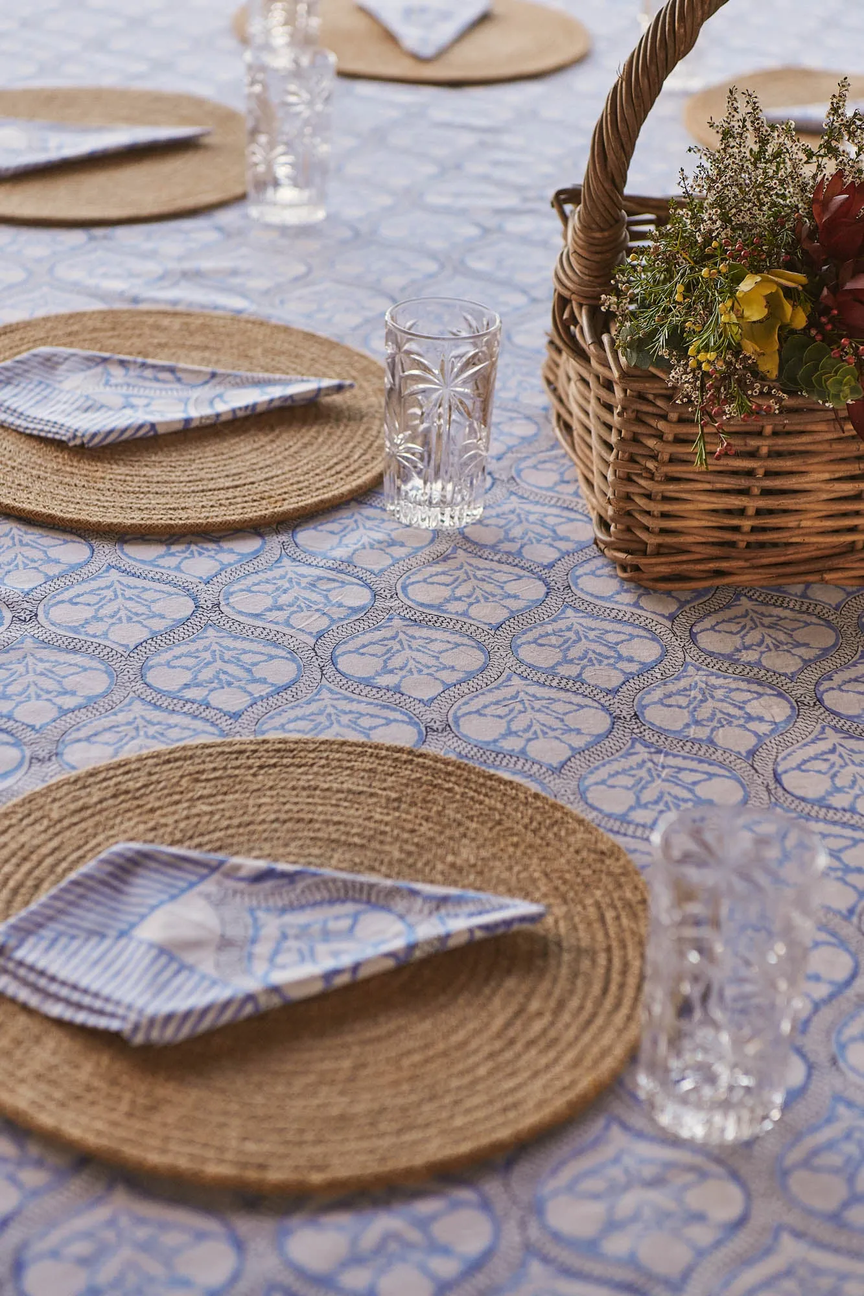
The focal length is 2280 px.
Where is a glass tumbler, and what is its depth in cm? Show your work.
Pixel: (725, 969)
Endpoints: (704, 1140), (743, 809)
Apparent size = √((743 - 704)² + (1140 - 809)²) = 333 px
Real size ≈ 13.7 cm
Distance = focal length · real size / apparent size = 2280 · 13.7 / 333 = 93.8 cm
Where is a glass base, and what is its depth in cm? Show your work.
Pixel: (711, 1116)
Endpoints: (646, 1105), (776, 1122)
Apparent size = √((776 - 646)² + (1122 - 1105)²) = 131 px
Real size ≈ 5.5 cm
Distance = focal length · real size / apparent size = 2280 · 5.5 / 131 = 95.7 cm
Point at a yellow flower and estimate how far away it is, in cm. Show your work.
Pixel: (767, 315)
Endpoints: (765, 376), (773, 269)
Apparent size = √((773 - 765)² + (376 - 269)²) = 107 px
Real size ≈ 5.8 cm
Distance = focal length · real size / apparent size = 2280 · 5.8 / 107 = 123.6 cm
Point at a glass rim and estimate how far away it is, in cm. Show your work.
Pixel: (742, 821)
Endpoints: (660, 815), (818, 834)
Apparent size = √((818 - 660)² + (834 - 815)²) = 159 px
Real size ≈ 6.6 cm
Distance = focal length · real size / apparent size = 2280 · 6.6 / 159 = 94.6 cm
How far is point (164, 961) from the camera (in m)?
0.998
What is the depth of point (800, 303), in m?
1.260
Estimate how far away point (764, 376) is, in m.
1.280
